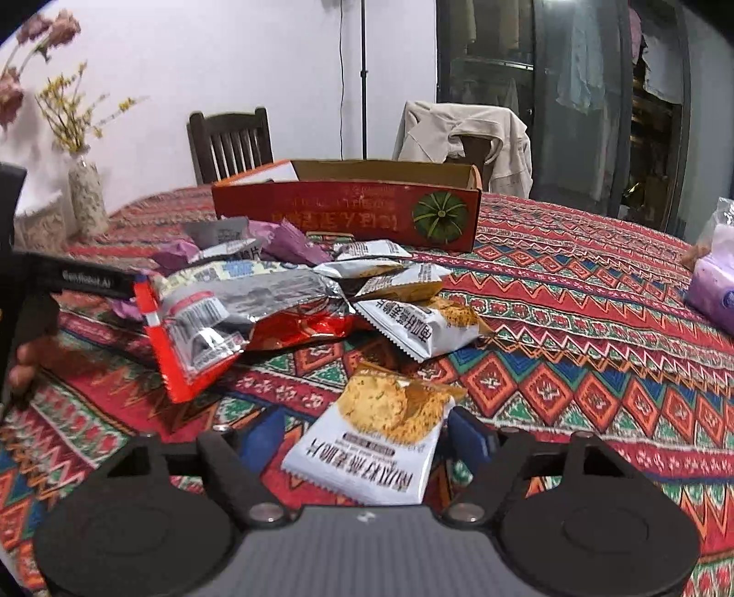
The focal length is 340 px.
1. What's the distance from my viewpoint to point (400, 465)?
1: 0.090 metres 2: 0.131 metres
2
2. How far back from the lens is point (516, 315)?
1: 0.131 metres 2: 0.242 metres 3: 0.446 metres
2
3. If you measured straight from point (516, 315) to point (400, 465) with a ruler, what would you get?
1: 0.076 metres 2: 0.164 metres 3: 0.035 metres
2
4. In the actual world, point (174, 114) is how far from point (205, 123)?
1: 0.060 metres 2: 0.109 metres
2
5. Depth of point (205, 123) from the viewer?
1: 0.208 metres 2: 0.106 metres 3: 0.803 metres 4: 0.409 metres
3
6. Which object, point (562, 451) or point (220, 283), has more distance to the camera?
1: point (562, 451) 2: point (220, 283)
2
